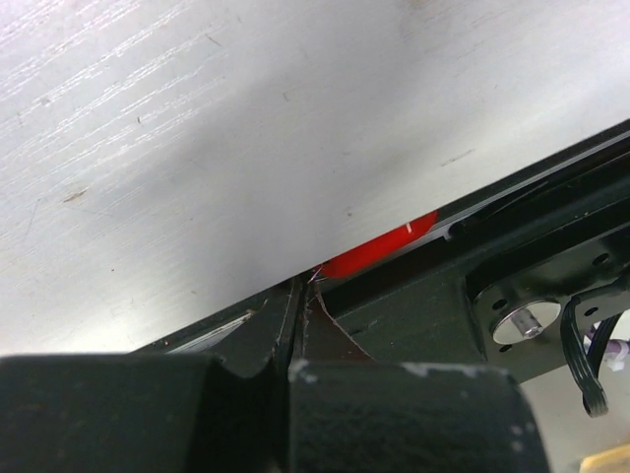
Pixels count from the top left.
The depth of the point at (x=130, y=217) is 9.5 cm.
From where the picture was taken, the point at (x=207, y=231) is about 10.4 cm away.
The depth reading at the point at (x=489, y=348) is 17.1 cm.
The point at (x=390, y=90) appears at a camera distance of 8.8 cm.
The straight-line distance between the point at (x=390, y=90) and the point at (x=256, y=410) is 7.3 cm.
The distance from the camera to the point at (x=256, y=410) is 5.0 cm.
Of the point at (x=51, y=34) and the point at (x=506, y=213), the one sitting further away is the point at (x=506, y=213).
